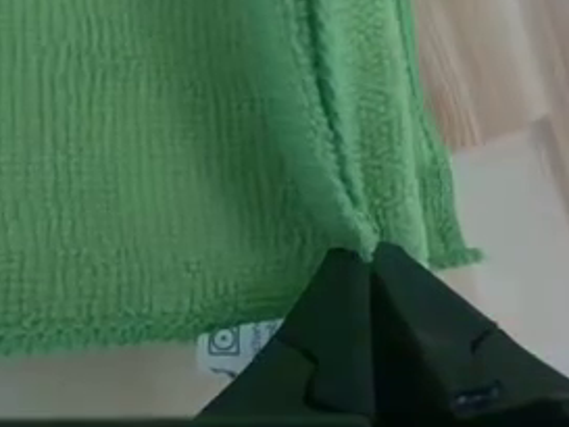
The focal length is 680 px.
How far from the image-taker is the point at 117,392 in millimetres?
137

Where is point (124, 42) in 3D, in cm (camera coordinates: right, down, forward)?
(-3.3, -3.5, 13.4)

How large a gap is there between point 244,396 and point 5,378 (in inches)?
3.32

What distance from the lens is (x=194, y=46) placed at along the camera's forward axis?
0.137m

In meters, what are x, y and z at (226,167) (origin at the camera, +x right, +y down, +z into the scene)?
(-0.012, -0.010, 0.137)

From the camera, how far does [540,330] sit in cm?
18.2

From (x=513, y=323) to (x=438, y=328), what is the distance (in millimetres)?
112

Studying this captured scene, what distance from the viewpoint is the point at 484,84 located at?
0.176 m

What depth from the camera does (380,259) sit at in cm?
10.0

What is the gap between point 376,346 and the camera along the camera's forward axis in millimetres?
86

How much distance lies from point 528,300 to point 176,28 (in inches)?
4.56

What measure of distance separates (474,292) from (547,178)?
0.040 metres

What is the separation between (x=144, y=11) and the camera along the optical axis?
13.5 centimetres

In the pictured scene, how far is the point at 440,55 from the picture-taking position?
170 mm

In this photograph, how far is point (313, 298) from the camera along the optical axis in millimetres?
84

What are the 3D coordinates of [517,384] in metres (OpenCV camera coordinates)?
(0.022, 0.016, 0.064)
